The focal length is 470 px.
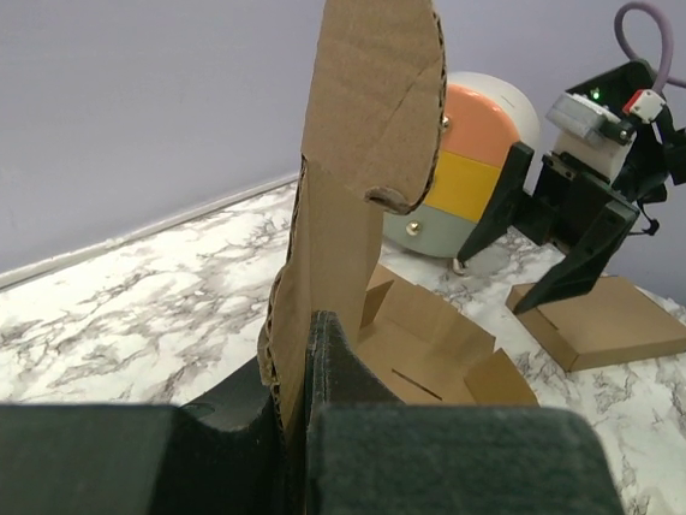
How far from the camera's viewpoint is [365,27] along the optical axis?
10.3cm

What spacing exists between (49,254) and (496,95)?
60.8 cm

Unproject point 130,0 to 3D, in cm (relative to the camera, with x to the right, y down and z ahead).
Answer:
(-24.9, -30.0, 54.4)

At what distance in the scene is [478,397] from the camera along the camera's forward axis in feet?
1.574

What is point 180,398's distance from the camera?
44.2 centimetres

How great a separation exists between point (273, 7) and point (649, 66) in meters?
0.528

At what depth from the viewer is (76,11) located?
50.4 centimetres

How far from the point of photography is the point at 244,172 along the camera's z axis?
822 mm

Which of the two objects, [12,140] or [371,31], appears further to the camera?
[12,140]

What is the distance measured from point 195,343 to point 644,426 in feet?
1.619

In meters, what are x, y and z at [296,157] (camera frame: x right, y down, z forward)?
(-0.092, -0.196, 0.921)

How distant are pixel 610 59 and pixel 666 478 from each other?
581mm

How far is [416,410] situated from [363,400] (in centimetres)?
4.8

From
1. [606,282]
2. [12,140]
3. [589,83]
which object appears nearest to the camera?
[589,83]

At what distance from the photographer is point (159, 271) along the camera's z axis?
59.9cm

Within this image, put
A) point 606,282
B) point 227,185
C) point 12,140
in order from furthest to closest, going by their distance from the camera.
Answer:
point 227,185, point 606,282, point 12,140

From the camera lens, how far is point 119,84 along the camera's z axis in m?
0.577

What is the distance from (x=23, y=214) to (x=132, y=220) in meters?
0.149

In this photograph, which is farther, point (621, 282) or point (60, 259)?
point (621, 282)

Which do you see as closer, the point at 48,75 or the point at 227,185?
the point at 48,75

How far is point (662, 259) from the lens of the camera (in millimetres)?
764

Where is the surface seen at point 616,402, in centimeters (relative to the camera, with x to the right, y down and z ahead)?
(30.9, 16.3, 53.0)

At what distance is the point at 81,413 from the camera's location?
0.107 ft
